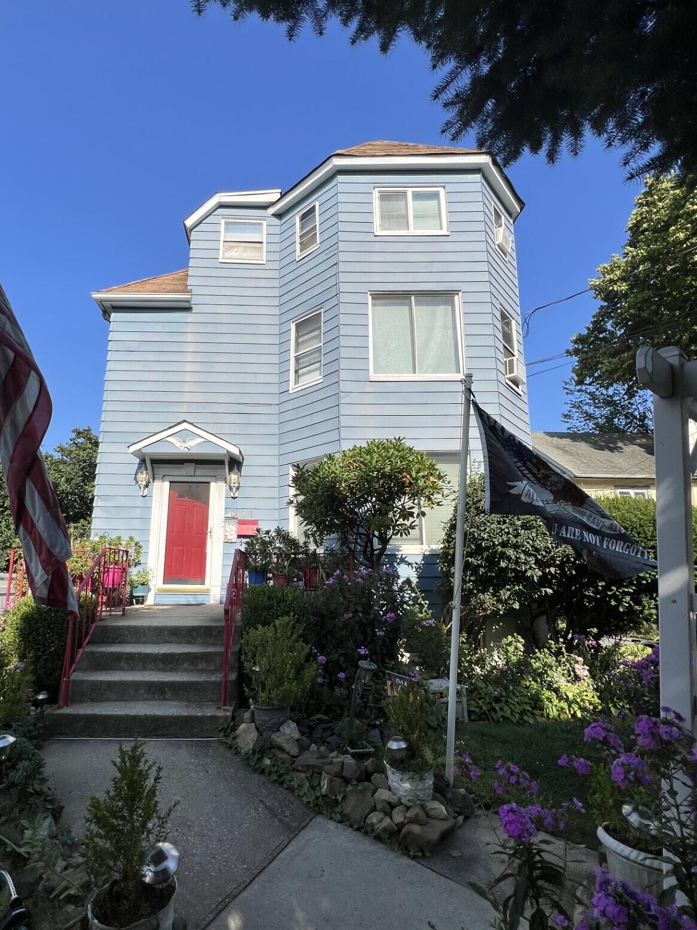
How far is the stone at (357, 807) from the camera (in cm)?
334.4
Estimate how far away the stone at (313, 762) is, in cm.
377.9
